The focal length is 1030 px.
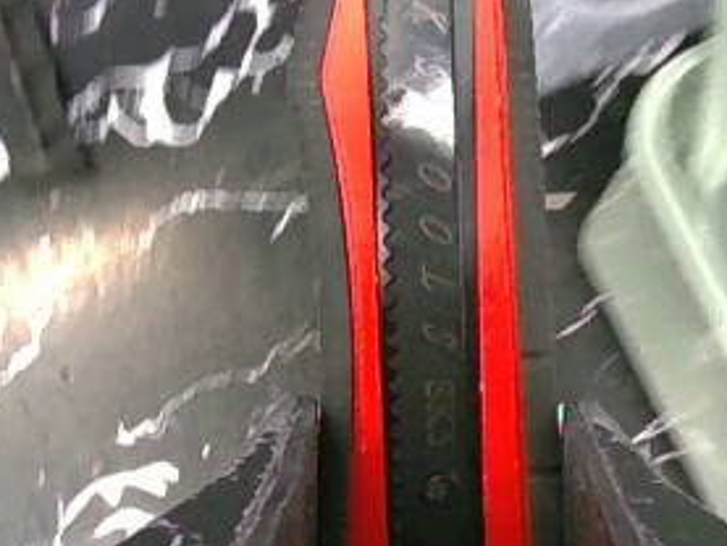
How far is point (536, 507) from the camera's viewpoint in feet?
0.458

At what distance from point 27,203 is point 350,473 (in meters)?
0.215

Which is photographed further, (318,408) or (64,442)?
(64,442)

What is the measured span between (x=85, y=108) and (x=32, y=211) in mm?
36

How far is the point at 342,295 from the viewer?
14.2cm

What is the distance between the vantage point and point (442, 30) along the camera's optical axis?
0.478 feet

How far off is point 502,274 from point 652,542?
0.198ft

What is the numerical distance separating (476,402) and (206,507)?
0.163 ft

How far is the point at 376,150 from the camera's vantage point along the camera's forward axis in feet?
0.470

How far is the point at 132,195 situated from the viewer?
327 millimetres

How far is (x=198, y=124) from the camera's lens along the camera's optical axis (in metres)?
0.332

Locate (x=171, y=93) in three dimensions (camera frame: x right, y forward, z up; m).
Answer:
(-0.060, 0.333, 0.057)

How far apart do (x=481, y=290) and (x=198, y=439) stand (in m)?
0.189

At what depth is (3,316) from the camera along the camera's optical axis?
1.040 feet

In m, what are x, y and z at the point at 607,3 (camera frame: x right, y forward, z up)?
(0.057, 0.237, 0.063)

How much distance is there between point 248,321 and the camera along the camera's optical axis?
322mm

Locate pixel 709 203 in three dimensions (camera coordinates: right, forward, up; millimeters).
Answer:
(78, 227, 16)

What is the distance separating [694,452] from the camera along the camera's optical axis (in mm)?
313
